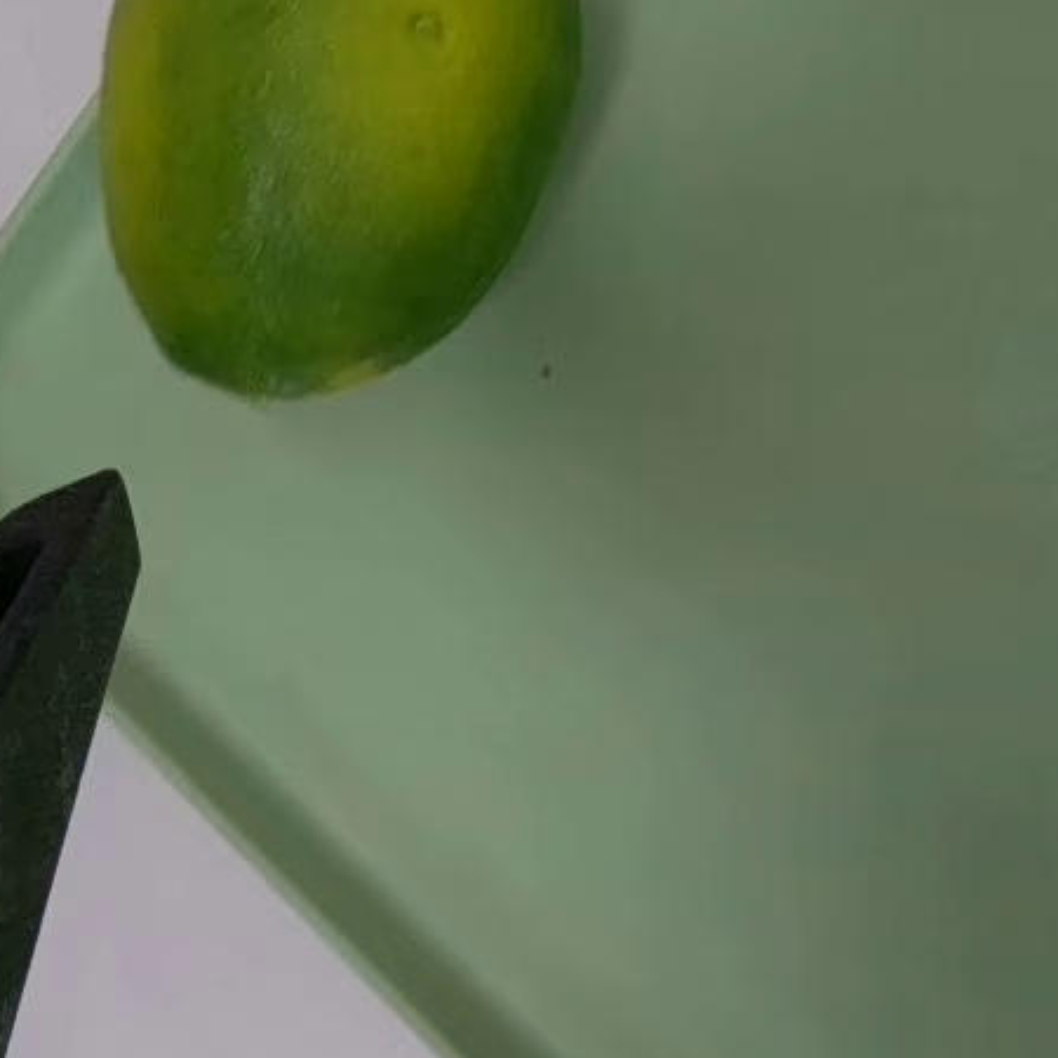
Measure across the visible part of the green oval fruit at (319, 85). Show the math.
Physical span: about 6.0 cm
Edges: (112, 16), (551, 162)
Apparent span = sqrt((551 - 112)^2 + (162 - 16)^2) = 463 px
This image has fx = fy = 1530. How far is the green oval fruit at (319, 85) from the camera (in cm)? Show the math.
Distance = focal length * physical span / apparent span = 1530 * 6.0 / 463 = 19.8 cm
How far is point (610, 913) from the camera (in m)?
0.230
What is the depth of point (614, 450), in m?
0.234
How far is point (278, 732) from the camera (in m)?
0.250
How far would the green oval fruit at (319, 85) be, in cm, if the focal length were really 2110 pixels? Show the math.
Distance = focal length * physical span / apparent span = 2110 * 6.0 / 463 = 27.3 cm
